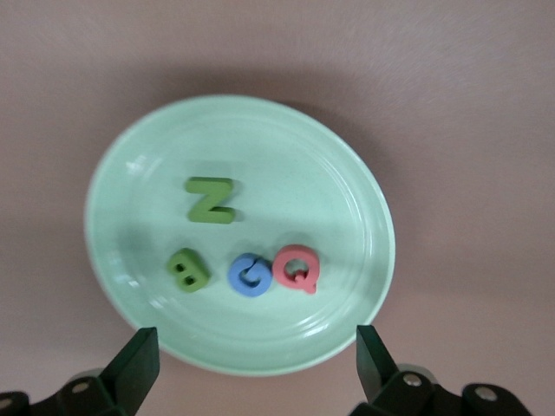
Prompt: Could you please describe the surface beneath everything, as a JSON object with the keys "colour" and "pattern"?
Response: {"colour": "pinkish brown", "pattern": "plain"}

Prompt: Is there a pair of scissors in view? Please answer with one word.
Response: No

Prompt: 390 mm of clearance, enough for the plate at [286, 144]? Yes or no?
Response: Yes

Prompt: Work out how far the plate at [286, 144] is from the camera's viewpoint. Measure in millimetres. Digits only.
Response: 206

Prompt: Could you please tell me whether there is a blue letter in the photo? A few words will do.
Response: Yes, there is.

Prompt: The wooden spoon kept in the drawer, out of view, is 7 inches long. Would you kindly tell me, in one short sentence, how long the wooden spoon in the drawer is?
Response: The wooden spoon in the drawer is 7 inches long.

